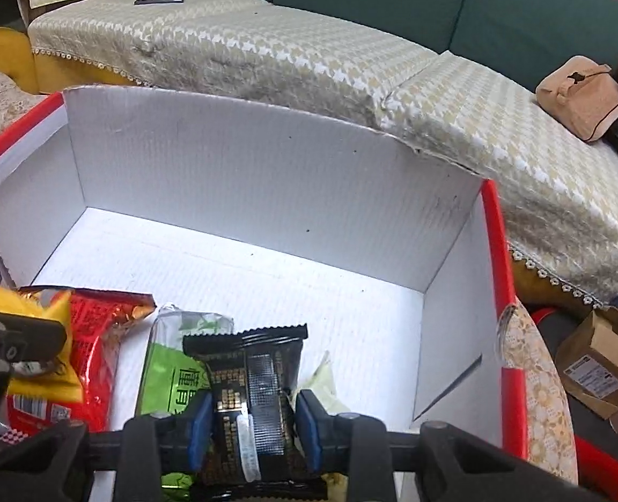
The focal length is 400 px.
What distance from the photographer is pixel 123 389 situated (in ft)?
0.640

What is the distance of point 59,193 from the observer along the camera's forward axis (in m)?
0.244

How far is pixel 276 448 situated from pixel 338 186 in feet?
0.526

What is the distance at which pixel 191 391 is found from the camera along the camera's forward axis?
0.180m

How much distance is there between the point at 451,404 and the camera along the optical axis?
0.168 meters

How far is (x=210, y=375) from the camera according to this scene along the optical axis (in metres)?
0.133

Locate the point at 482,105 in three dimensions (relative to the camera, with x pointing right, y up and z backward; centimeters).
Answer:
(38.3, 32.4, -77.8)

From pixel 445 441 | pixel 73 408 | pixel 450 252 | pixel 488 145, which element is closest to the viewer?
pixel 445 441

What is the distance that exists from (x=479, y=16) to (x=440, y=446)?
1310mm

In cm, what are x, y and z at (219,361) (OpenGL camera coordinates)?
(-3.2, -4.0, -13.8)

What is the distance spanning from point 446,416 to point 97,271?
0.234m

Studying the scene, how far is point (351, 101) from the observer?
29.35 inches

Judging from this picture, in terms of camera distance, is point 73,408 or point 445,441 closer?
point 445,441

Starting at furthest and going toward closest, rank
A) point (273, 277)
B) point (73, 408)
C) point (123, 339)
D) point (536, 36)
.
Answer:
point (536, 36) → point (273, 277) → point (123, 339) → point (73, 408)

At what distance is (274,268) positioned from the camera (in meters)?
0.274

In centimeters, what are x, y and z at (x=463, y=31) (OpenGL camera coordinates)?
(49.6, 69.5, -104.7)

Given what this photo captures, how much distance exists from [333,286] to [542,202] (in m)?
0.590

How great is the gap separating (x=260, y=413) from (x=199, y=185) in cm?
17.3

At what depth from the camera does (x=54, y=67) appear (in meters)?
1.060

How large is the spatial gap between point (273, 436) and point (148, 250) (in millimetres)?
188

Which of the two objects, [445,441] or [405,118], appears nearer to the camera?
[445,441]

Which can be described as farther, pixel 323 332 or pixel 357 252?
pixel 357 252

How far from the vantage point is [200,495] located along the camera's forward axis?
0.359 ft
